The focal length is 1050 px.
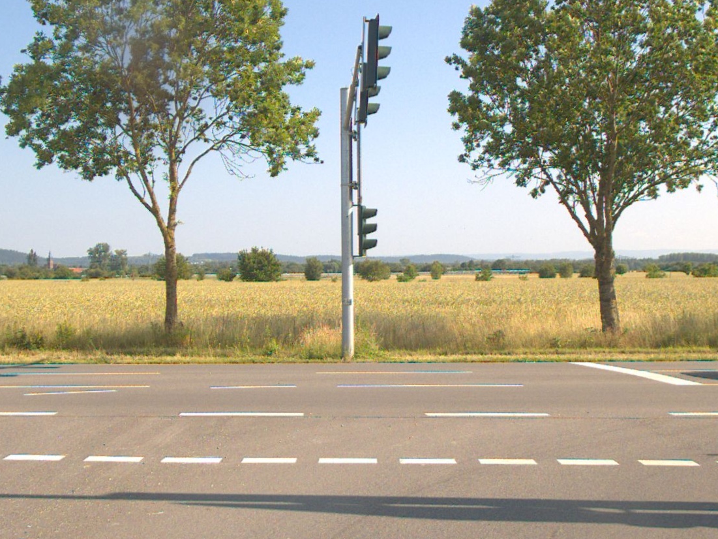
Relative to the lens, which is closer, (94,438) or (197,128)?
(94,438)

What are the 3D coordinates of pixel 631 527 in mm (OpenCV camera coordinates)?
(1700, 1533, 6589)

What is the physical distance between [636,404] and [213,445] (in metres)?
6.31

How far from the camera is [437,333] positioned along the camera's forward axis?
35.7 m

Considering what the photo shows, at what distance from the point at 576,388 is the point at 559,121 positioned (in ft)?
52.1

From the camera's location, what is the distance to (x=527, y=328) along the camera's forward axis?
36156mm

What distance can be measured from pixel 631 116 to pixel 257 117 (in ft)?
36.5

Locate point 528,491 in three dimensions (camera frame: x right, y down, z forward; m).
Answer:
(1.28, 1.60, 8.00)

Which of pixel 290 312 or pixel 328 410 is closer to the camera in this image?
pixel 328 410

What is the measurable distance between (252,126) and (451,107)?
6.67 metres

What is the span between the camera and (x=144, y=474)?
27.9 ft

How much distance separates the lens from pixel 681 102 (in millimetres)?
34995

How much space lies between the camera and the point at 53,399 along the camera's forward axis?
14.4 metres

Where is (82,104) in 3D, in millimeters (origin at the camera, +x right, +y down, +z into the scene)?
(-8536, -4836, 32351)

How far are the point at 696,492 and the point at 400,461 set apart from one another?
252 cm

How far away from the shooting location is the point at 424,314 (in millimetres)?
39598

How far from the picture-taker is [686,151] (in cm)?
3136

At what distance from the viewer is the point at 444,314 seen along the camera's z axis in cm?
4028

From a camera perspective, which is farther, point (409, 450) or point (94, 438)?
point (94, 438)

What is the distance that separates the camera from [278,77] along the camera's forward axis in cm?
3061

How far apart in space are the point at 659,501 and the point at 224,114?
85.0 ft

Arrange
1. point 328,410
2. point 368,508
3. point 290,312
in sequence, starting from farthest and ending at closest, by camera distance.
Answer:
point 290,312
point 328,410
point 368,508

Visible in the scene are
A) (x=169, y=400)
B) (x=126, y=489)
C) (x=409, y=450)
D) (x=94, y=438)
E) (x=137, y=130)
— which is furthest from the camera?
(x=137, y=130)
